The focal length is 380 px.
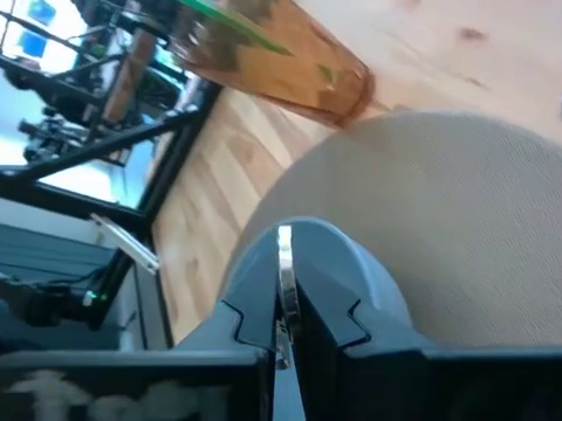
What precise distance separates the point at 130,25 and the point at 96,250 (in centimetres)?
258.5

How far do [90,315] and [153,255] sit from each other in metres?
0.26

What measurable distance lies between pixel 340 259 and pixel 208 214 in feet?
1.06

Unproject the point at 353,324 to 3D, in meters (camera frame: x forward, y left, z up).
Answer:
(0.067, -0.012, -0.020)

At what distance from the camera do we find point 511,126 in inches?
9.19

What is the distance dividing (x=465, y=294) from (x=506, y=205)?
0.180ft

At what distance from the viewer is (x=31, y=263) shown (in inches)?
112.41

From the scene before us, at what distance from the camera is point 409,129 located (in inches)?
11.47

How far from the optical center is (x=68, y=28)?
7.390 feet

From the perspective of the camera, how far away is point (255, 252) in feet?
0.92

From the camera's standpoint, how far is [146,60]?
4.937 ft

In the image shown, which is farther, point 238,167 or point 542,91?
point 238,167

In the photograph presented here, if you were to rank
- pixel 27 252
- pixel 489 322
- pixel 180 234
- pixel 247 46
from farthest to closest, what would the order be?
1. pixel 27 252
2. pixel 180 234
3. pixel 247 46
4. pixel 489 322

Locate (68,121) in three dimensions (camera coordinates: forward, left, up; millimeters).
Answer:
(1760, 1027, 433)

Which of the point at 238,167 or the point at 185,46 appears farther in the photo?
the point at 238,167

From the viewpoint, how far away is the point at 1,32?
6.934ft

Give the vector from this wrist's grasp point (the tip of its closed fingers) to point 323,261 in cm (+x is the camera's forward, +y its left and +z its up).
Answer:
(14.5, -2.6, -1.5)

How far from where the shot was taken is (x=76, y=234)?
11.186 feet

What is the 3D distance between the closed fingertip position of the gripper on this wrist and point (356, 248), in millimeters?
102

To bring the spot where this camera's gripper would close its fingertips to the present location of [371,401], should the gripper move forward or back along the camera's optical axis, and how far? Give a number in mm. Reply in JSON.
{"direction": "back", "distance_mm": 57}

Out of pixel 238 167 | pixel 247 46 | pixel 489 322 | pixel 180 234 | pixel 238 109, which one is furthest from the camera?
pixel 180 234

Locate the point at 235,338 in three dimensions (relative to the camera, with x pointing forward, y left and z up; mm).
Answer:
(61, 7, -21)

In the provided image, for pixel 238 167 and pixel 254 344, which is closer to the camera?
pixel 254 344

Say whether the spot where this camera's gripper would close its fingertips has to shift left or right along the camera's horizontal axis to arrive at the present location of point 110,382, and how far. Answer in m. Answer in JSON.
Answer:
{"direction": "left", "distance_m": 0.017}

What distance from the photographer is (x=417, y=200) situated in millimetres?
269

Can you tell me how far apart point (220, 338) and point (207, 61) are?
0.25 m

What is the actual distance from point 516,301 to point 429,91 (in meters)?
0.16
